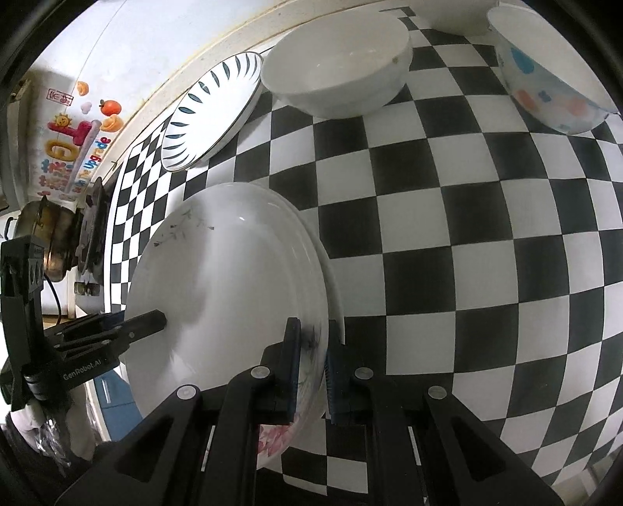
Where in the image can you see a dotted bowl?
[545, 82]

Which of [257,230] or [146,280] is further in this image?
[146,280]

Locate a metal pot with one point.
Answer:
(47, 238)

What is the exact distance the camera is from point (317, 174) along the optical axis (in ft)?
0.568

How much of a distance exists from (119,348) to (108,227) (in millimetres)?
378

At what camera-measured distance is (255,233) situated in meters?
0.155

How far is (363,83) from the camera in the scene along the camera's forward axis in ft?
0.363

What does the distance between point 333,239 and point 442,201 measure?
79 mm

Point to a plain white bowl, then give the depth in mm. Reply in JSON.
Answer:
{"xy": [339, 74], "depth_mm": 167}

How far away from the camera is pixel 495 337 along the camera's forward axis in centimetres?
10.6

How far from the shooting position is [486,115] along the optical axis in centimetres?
11.5

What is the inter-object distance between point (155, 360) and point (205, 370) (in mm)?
56

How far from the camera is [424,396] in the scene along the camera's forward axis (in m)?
0.064

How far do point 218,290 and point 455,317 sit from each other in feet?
0.542

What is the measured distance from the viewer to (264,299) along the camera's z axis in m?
0.151

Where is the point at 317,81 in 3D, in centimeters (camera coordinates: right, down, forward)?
(0.7, -17.0, 17.4)

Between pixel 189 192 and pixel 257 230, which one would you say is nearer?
pixel 257 230

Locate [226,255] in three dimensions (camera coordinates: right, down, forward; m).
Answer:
(-0.062, -0.006, 0.169)

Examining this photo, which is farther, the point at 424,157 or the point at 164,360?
the point at 164,360

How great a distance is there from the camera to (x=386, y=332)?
14.0cm
